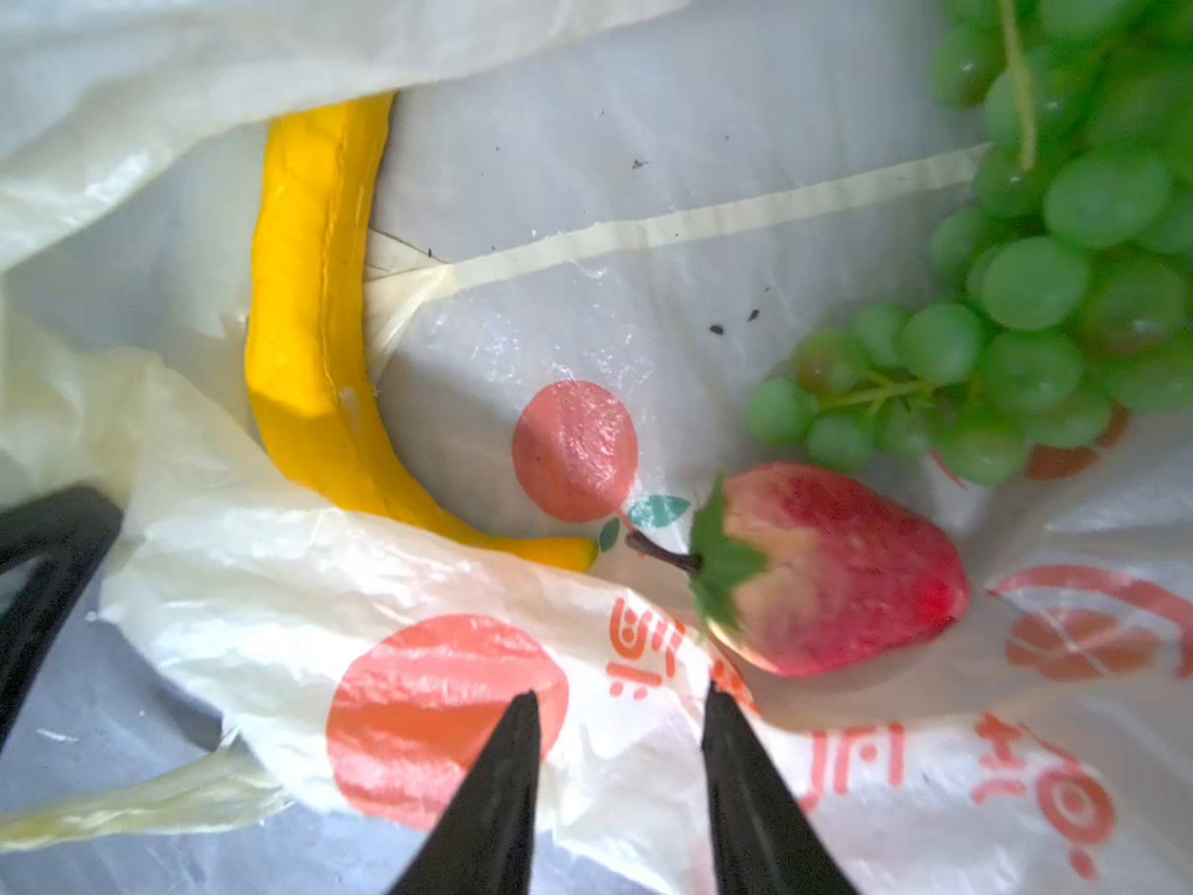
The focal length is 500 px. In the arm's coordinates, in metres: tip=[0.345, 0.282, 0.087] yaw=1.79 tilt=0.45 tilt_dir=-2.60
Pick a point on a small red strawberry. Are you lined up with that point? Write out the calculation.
Small red strawberry: pixel (826, 576)
Where the gripper would land: (629, 640)
Gap right in the image ≈ 0.046 m
Gap up in the image ≈ 0.019 m
Image right, in the arm's axes = (cos(yaw), sin(yaw)) = (cos(1.79), sin(1.79)) = (-0.217, 0.976)
Image up, in the arm's axes = (-sin(yaw), cos(yaw)) = (-0.976, -0.217)
Move = gap right × image right + gap up × image up = 0.046 × (-0.217, 0.976) + 0.019 × (-0.976, -0.217) = (-0.029, 0.041) m
New position = tip + move = (0.345, 0.282) + (-0.029, 0.041) = (0.316, 0.323) m
Length of the move = √((-0.029)² + 0.041²) = 0.050 m
Lined up (within 0.02 m)? 0.050 ≥ 0.02, so no
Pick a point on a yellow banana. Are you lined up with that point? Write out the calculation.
Yellow banana: pixel (309, 386)
Where the gripper would land: (629, 640)
Gap right in the image ≈ -0.091 m
Gap up in the image ≈ 0.061 m
Image right, in the arm's axes = (cos(yaw), sin(yaw)) = (cos(1.79), sin(1.79)) = (-0.217, 0.976)
Image up, in the arm's axes = (-sin(yaw), cos(yaw)) = (-0.976, -0.217)
Move = gap right × image right + gap up × image up = -0.091 × (-0.217, 0.976) + 0.061 × (-0.976, -0.217) = (-0.040, -0.102) m
New position = tip + move = (0.345, 0.282) + (-0.040, -0.102) = (0.305, 0.180) m
Length of the move = √((-0.040)² + (-0.102)²) = 0.110 m
Lined up (within 0.02 m)? 0.110 ≥ 0.02, so no
